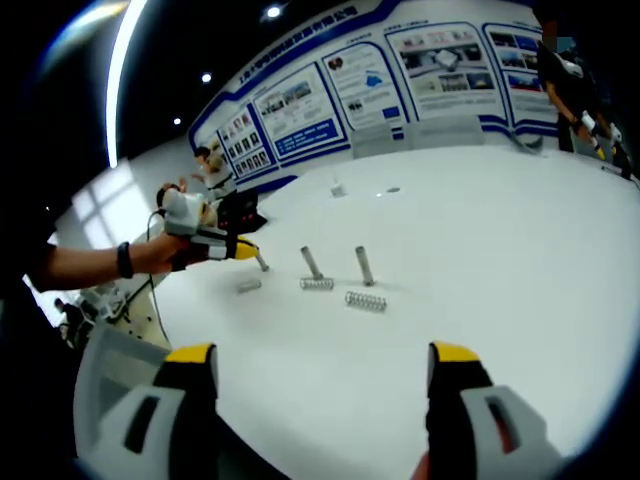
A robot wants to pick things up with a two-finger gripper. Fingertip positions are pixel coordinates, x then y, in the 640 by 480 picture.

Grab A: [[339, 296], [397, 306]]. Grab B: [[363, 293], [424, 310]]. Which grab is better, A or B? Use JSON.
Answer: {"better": "A", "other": "slips"}

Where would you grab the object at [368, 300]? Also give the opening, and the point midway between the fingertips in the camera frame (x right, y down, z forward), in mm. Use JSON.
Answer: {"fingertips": [[338, 298], [396, 306]], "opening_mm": 78, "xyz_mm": [52, 67, 248]}

